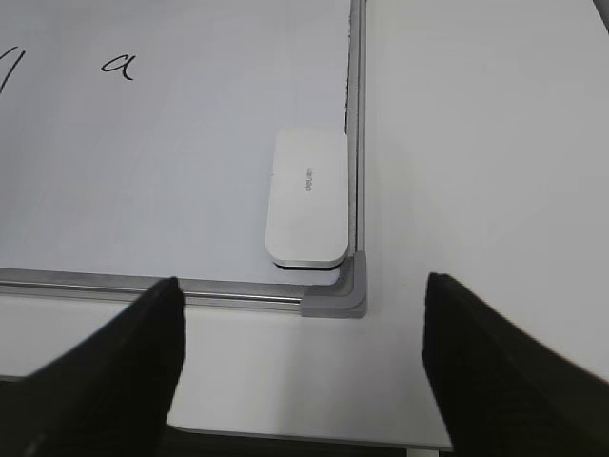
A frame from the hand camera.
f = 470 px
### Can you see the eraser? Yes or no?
Yes.

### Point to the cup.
The camera can't see the cup from here.

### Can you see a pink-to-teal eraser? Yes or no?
No.

